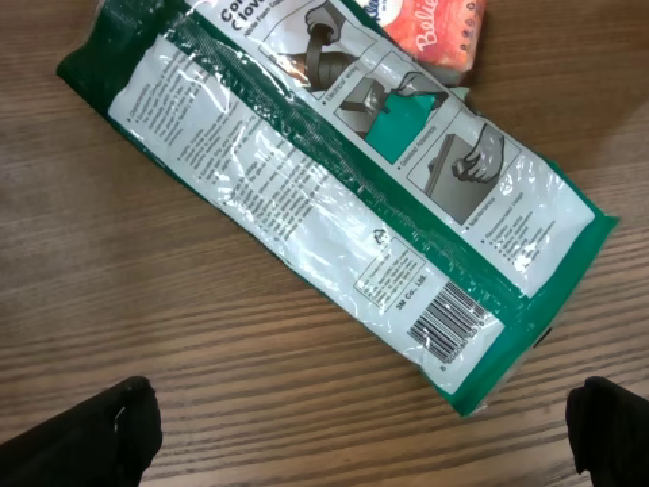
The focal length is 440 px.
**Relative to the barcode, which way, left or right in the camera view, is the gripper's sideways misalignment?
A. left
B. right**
A

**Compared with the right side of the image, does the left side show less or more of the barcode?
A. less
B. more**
A

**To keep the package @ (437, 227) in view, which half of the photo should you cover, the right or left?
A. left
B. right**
A

